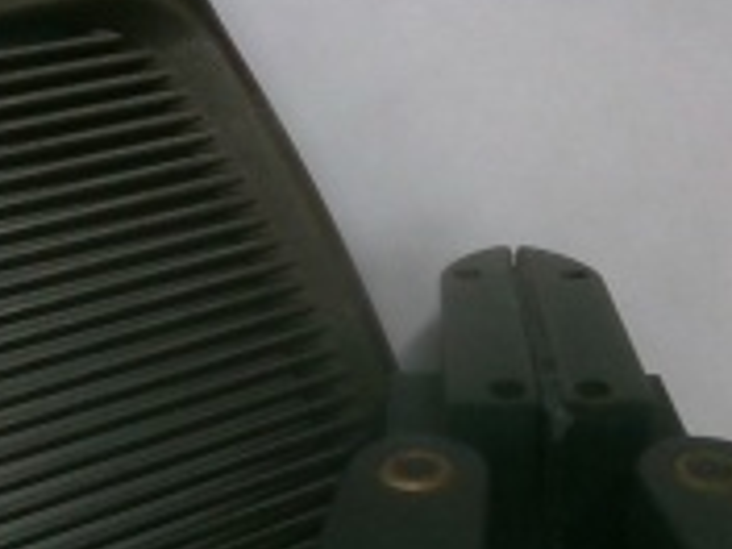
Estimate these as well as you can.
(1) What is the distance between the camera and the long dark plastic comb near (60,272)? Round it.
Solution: Maybe 8 centimetres.
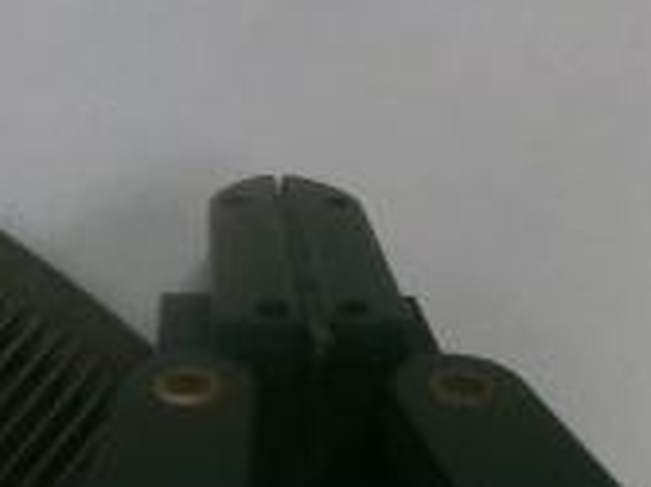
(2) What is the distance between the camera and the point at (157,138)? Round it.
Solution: Maybe 11 centimetres.
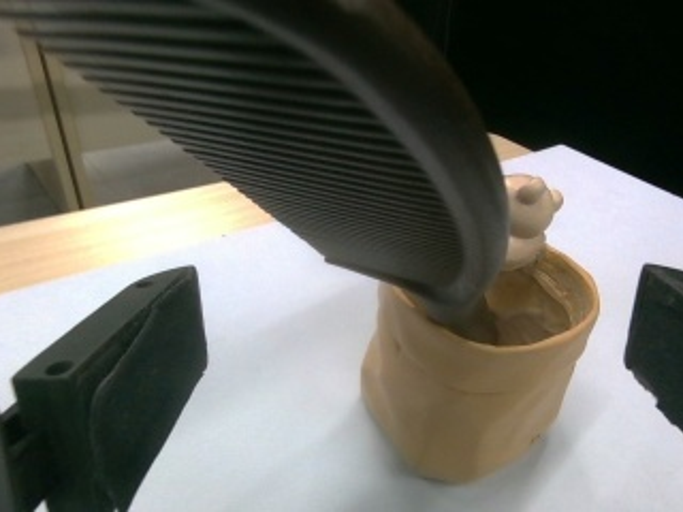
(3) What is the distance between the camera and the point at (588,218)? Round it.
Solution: Maybe 37 centimetres.
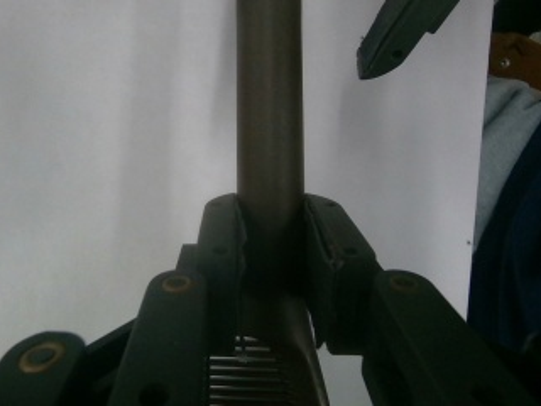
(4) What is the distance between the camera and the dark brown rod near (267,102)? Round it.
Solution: Maybe 8 centimetres.
